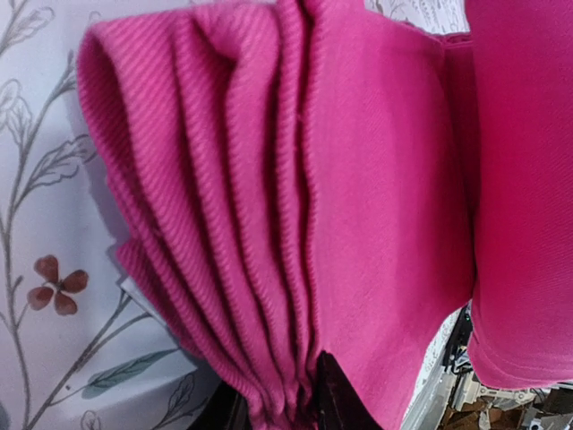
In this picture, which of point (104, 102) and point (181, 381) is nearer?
point (104, 102)

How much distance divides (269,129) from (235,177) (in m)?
0.01

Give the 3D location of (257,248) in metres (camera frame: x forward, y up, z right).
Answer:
(0.067, -0.008, -0.006)

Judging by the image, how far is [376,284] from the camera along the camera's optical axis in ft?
0.38

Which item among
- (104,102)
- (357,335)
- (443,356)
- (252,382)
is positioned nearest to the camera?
(104,102)

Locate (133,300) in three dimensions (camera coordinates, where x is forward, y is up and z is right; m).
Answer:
(0.066, -0.022, -0.037)

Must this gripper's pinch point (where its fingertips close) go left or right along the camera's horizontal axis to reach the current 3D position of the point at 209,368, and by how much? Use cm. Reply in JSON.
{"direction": "left", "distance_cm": 2.3}

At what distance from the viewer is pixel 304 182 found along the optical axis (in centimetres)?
7.3

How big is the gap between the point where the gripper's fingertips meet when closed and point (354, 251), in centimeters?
4.6

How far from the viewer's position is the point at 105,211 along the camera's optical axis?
6.0cm

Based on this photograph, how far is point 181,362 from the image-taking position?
77mm

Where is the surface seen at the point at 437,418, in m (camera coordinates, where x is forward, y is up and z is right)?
(0.643, -0.581, 0.429)

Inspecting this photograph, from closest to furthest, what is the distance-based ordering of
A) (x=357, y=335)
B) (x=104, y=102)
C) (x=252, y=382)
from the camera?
(x=104, y=102) → (x=252, y=382) → (x=357, y=335)

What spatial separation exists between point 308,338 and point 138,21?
0.288 feet

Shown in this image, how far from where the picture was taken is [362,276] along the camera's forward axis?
108 millimetres

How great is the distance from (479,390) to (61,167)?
1.62 metres

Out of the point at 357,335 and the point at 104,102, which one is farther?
the point at 357,335

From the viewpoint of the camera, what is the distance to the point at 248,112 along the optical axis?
0.06 metres

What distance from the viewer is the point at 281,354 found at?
73mm

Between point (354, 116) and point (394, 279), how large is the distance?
74 millimetres

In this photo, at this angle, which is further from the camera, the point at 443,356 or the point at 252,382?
the point at 443,356

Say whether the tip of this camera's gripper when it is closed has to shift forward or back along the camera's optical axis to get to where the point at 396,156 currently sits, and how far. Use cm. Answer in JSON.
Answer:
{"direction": "forward", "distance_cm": 2.2}

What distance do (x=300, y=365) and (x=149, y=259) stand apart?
49 millimetres

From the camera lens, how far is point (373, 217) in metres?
0.11

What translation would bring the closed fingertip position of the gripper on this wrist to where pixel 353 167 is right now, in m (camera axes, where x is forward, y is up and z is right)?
(0.002, 0.066, 0.022)

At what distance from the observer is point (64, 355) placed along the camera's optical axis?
0.05 m

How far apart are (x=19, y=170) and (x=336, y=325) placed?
0.10 m
